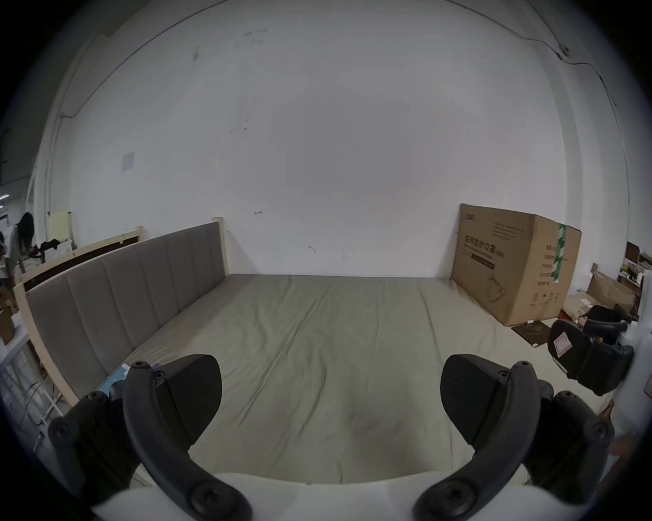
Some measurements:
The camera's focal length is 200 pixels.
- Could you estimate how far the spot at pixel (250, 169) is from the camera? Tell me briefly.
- I'd say 41.9 in.
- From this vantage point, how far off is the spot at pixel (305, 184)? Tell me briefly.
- About 42.4 in from the camera.
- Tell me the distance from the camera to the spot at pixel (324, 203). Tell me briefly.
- Maybe 43.4 in.
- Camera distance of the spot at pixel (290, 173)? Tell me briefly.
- Estimated at 41.9 in.
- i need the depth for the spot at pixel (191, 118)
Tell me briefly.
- 37.8 in from the camera.
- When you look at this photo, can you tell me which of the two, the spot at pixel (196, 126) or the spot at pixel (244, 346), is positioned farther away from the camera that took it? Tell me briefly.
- I'd go with the spot at pixel (196, 126).
